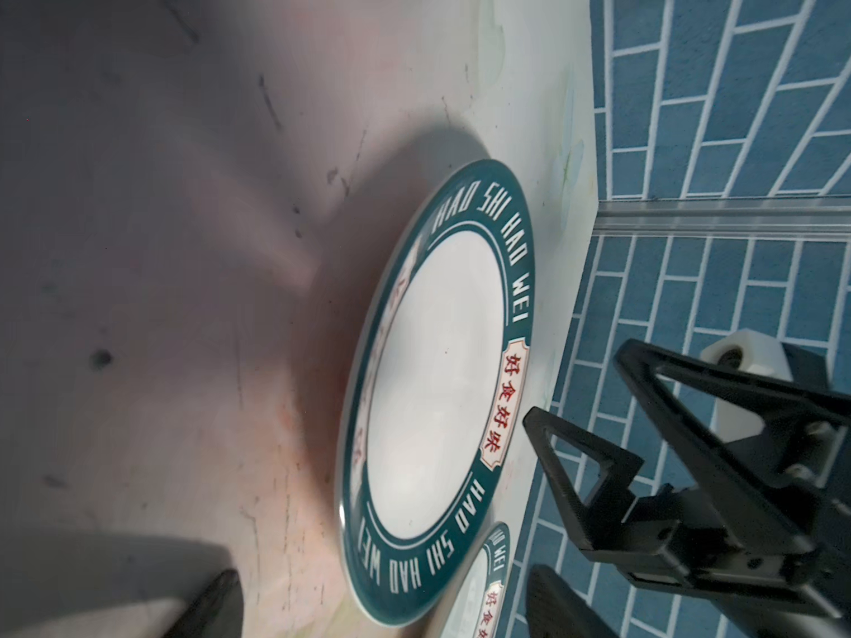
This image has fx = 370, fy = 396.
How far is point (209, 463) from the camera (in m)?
0.082
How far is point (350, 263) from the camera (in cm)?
10.7
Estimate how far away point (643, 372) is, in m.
0.129
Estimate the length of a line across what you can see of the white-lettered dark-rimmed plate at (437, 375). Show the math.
Actual size ≈ 15.6 cm
Opposite edges: (395, 625), (473, 162)
Apparent size = √((473 - 395)² + (625 - 162)²) = 470 px
